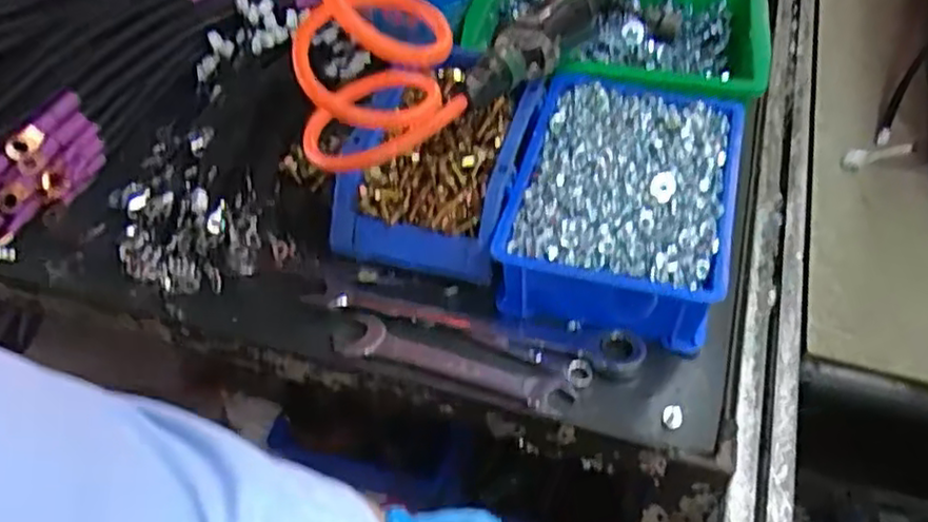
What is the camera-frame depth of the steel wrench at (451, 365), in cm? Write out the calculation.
Edge pixels: (334, 330), (575, 397)
Actual span across the line of sight ≈ 15.9 cm
Span in the image = √((575 - 334)² + (397 - 330)²) = 250 px
Focal length ≈ 730 px
Distance = focal length × actual span / span in the image = 730 × 15.9 / 250 = 46.4 cm
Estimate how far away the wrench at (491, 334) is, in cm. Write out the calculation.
Edge pixels: (325, 287), (641, 365)
Actual span across the line of sight ≈ 21.5 cm
Span in the image = √((641 - 325)² + (365 - 287)²) = 325 px
Distance = focal length × actual span / span in the image = 730 × 21.5 / 325 = 48.3 cm
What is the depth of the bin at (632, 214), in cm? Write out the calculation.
Edge pixels: (645, 87), (595, 329)
Actual span across the line of sight ≈ 17.7 cm
Span in the image = √((645 - 595)² + (329 - 87)²) = 247 px
Distance = focal length × actual span / span in the image = 730 × 17.7 / 247 = 52.3 cm
